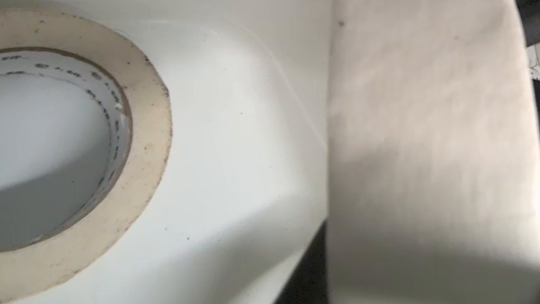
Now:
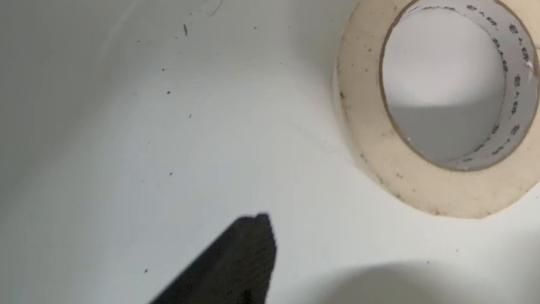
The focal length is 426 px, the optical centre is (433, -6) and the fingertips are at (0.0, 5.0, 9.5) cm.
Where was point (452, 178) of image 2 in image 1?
[18, 257]
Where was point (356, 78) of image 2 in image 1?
out of view
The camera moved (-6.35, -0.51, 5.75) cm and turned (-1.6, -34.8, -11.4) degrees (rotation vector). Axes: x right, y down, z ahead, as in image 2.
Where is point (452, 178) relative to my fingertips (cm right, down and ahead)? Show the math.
In image 1: (18, 257)
Lens distortion: small
Corrected for the turn = (18, 257) rotated by (1.6, 34.8, 11.4) degrees = (337, 128)
Shift in x = 337 - 452 = -115 px
Pixels from centre = 337 - 433 = -96 px
Depth = (focal length × move right - pixels from centre × move ahead) / shift = (426 × (-6.35) - (-96) × 5.75) / (-115) = (-2705.1 - (-552)) / (-115) = -2153.1 / (-115) = 18.7 cm
Right of the camera ≈ 0.8 cm
Down from the camera ≈ 7.6 cm
From the fingertips = (right, down, depth) - fingertips = (0.8, 7.6, 18.7) - (0.0, 5.0, 9.5) = (0.8, 2.6, 9.2) cm
Between the fingers? no
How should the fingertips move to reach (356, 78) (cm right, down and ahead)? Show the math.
In image 1: out of view, so can't triangulate
Depth by eye ≈ 18.7 cm
Right of the camera ≈ -3.3 cm
Down from the camera ≈ 3.5 cm
From the fingertips = (right, down, depth) - fingertips = (-3.3, 3.5, 18.7) - (0.0, 5.0, 9.5) = (-3.3, -1.5, 9.2) cm
Between the fingers? no
